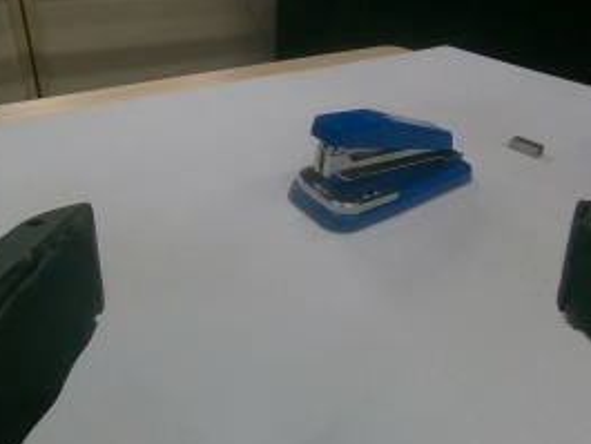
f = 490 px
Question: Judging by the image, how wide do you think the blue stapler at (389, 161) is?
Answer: Looks like 6.9cm.

